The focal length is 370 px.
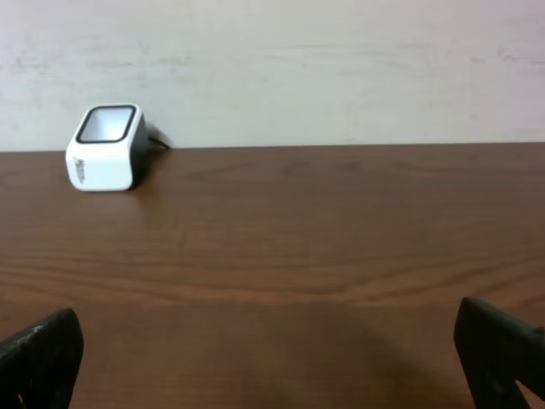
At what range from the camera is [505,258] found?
36.0 centimetres

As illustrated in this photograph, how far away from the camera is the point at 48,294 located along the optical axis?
0.33 meters

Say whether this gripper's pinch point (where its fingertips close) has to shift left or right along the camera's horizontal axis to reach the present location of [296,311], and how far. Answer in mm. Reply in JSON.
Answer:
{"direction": "right", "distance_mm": 24}

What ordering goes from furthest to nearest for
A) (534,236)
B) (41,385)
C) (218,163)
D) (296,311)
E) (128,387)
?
1. (218,163)
2. (534,236)
3. (296,311)
4. (128,387)
5. (41,385)

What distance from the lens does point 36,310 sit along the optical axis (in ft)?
1.04

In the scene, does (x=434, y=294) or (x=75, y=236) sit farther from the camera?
(x=75, y=236)

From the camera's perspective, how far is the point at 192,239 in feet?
1.31

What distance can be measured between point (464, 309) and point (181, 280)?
289 mm

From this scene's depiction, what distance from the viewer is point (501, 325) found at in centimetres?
7.9

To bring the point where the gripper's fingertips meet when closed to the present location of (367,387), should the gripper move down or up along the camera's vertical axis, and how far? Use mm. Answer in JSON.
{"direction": "down", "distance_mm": 90}

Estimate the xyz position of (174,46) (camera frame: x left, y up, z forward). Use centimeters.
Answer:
(14.2, 23.0, 52.6)

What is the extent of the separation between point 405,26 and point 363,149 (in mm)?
181

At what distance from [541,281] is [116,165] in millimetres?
477

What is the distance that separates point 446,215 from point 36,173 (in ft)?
1.90

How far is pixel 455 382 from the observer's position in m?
0.25

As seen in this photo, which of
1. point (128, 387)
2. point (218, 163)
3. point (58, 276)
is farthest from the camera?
point (218, 163)

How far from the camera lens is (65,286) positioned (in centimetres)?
34.1

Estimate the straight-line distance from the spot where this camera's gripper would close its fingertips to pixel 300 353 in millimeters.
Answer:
197

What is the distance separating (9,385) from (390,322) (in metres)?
0.28

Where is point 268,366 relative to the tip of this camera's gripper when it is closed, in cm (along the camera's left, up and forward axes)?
(0.0, -8.2, 17.1)

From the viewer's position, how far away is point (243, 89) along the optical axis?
558 mm

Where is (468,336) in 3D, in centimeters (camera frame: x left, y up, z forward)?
(-4.8, -3.2, 9.1)

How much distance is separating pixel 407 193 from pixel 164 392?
1.175 feet

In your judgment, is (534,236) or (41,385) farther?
(534,236)

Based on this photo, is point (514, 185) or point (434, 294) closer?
point (434, 294)

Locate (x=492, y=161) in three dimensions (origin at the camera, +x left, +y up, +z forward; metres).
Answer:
(-0.317, 0.061, 0.539)

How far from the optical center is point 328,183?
0.50 meters
